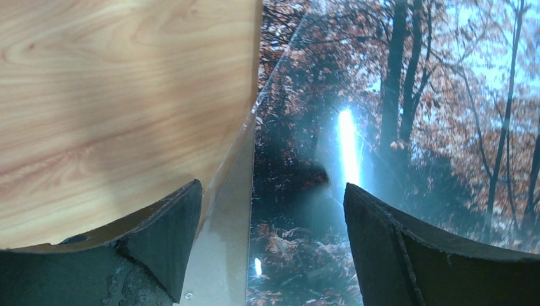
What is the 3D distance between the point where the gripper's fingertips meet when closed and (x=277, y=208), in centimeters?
1.7

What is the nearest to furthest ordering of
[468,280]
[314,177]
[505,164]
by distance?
[468,280] < [314,177] < [505,164]

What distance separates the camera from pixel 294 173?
15.7 cm

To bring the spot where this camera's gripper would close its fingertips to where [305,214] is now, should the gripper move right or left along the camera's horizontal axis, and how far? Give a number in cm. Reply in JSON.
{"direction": "right", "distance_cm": 1.9}

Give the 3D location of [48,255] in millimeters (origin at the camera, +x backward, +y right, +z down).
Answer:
(-47, -39, 17)

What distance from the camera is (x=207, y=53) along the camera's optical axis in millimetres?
137

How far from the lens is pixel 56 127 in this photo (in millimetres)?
130

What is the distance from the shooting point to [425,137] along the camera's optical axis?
0.557 feet

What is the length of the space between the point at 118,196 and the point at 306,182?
101mm

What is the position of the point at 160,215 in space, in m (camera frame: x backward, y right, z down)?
(-0.095, -0.040, 0.021)

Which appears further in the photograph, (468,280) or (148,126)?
(148,126)

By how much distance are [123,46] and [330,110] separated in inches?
4.29

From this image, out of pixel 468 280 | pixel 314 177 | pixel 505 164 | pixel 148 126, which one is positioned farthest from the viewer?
pixel 505 164

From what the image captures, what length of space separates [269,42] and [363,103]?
6.3 cm

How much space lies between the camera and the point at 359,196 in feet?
0.405

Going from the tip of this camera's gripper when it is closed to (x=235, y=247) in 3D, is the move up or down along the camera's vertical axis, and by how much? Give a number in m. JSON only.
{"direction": "down", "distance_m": 0.036}

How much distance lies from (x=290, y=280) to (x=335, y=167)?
76 millimetres

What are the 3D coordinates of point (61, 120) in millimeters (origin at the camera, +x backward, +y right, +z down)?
(-129, -102, -17)

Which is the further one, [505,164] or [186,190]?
[505,164]

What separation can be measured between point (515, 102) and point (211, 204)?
20.4 centimetres

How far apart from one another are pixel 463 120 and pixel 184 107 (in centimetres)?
16.9

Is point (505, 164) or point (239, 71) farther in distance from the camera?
point (505, 164)

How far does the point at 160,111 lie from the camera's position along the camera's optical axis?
0.139 meters

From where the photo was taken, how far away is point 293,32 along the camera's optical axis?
0.143 metres

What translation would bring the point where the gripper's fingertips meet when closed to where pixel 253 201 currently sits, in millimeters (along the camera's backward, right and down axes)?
(-8, -11, 9)

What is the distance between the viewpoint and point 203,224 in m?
0.155

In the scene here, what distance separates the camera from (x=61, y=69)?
4.91 inches
